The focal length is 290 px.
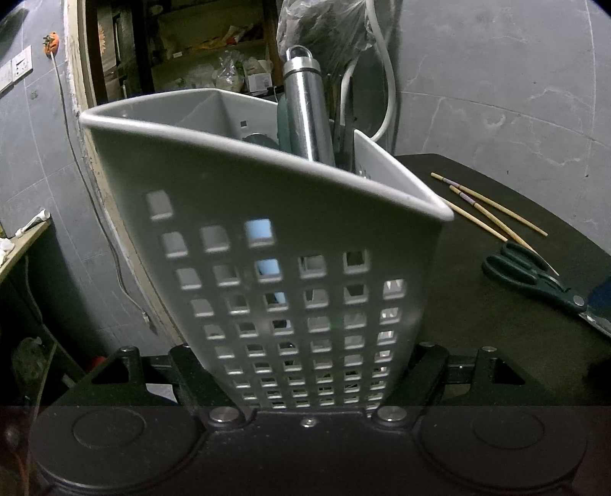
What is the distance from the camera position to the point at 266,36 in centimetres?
142.9

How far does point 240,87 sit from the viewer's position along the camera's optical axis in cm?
162.3

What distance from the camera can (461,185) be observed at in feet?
1.331

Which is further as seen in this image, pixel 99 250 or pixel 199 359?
pixel 99 250

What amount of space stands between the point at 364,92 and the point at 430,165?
0.330 metres

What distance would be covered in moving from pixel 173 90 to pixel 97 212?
53.26 inches

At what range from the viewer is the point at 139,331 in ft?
3.016

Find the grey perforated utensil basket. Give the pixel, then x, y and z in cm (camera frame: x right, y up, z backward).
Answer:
[267,213], at (-0.8, 0.9, -5.1)

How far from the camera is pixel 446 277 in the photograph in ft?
0.808

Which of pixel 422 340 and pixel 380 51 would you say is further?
pixel 380 51

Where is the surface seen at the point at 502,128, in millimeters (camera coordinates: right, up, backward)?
(346, 242, -381)

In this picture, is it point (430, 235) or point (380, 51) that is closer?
point (430, 235)

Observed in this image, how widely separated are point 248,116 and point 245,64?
1929mm

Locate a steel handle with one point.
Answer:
(306, 110)

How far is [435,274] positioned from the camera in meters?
0.251

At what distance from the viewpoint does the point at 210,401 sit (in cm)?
6.4

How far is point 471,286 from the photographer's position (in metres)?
0.231

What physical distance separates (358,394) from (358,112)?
81.3 centimetres

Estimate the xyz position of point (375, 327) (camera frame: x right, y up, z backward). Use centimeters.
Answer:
(1.7, -1.6, -7.0)
